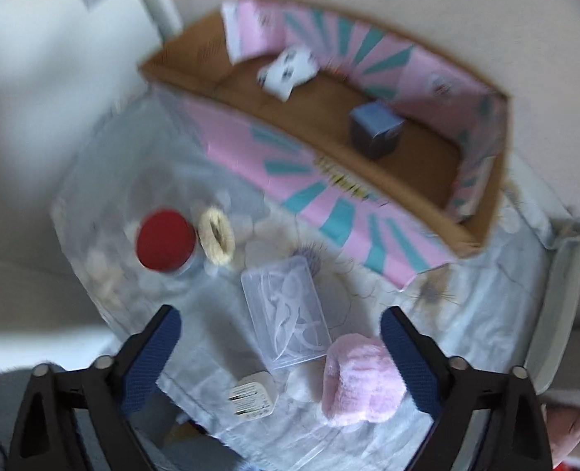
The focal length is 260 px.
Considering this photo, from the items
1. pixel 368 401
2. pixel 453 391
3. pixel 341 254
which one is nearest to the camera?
pixel 453 391

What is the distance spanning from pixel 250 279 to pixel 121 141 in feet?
0.834

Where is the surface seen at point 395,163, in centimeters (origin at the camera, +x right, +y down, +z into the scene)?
(9.2, -6.2, 20.3)

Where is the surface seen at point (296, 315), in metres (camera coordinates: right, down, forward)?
(0.005, 0.059, 0.184)

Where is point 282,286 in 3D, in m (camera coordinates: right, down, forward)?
(-0.005, 0.039, 0.193)

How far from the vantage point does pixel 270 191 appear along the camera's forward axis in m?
0.213

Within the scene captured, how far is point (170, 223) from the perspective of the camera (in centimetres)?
18.5

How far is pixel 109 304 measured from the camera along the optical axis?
0.209 metres

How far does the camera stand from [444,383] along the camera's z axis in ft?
0.187

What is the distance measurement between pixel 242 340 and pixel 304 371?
0.053 metres

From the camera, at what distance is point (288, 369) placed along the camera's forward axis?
0.172 m

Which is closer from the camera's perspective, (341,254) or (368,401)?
(368,401)

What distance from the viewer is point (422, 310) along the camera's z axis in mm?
170

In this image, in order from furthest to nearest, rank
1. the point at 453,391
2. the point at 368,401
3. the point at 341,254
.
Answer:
the point at 341,254 → the point at 368,401 → the point at 453,391

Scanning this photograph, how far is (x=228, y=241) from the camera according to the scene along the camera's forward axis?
20.5 centimetres

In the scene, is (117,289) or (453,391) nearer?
(453,391)

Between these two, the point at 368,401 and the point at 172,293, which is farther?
the point at 172,293

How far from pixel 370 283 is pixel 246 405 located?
12.7 cm

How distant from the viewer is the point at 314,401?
162mm

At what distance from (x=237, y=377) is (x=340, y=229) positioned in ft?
0.464

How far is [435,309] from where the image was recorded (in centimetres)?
16.8

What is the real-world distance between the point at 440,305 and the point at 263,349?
0.462ft

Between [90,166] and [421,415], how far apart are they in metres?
0.463
